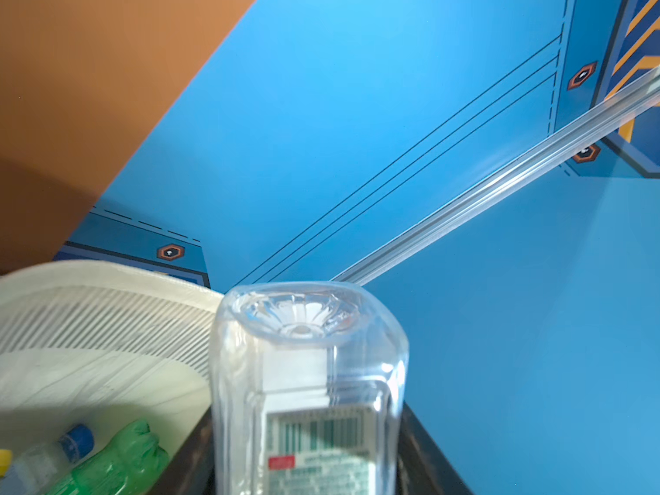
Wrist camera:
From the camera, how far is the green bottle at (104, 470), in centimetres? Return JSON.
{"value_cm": 27.1}
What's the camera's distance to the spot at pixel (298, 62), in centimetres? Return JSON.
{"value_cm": 31.6}
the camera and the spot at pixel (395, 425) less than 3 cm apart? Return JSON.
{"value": false}
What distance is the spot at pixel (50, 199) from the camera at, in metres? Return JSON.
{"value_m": 0.325}
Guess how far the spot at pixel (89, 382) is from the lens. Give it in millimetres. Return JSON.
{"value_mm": 269}
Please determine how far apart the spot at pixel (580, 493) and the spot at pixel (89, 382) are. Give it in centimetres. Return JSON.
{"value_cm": 73.3}
